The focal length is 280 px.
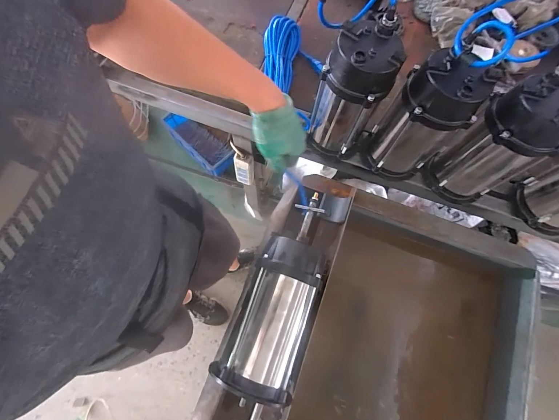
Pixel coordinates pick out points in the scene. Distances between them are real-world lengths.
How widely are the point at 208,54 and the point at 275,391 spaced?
0.489 m

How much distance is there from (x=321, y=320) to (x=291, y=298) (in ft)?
1.342

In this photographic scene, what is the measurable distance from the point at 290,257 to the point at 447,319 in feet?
1.763

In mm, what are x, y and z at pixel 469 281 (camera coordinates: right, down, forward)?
(499, 188, 730)

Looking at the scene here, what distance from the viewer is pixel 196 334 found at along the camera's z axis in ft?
4.032

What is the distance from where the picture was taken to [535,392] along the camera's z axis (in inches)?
45.89

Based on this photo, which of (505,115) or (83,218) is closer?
(83,218)

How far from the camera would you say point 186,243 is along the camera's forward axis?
1.516ft

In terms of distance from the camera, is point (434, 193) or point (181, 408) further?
point (181, 408)

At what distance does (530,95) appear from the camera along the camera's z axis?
0.422 meters

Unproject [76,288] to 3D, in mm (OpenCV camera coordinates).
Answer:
(-184, 71, 251)

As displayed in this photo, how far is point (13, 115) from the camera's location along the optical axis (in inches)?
6.59

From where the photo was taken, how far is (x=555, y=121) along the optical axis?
0.406 metres

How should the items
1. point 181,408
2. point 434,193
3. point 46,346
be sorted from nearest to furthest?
1. point 46,346
2. point 434,193
3. point 181,408

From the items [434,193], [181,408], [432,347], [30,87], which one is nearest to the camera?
[30,87]

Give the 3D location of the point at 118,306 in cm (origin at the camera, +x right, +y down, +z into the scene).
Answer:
(-18.2, 10.9, 31.3)

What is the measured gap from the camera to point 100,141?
226 millimetres

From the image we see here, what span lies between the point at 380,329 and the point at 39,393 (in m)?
0.722

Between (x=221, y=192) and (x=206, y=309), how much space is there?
22.31 inches

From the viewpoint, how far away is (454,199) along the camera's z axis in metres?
0.623

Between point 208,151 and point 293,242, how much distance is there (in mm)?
1059

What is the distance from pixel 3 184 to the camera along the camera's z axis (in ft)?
0.544

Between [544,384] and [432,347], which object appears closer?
[432,347]
